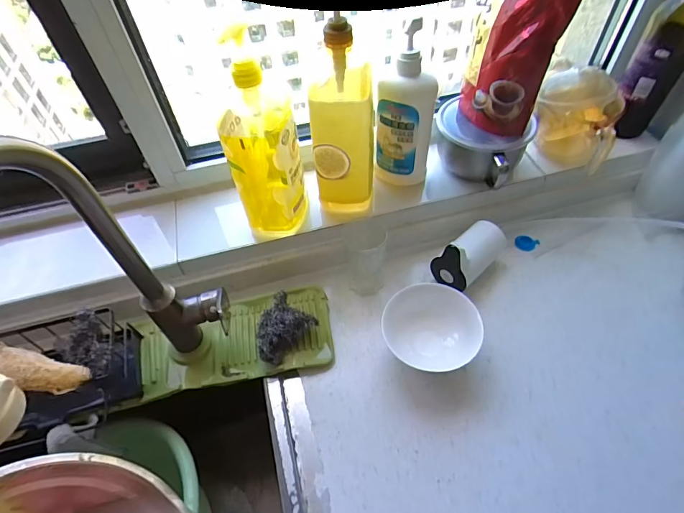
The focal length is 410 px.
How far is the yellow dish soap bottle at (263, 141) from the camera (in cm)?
53.8
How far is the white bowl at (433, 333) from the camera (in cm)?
56.0
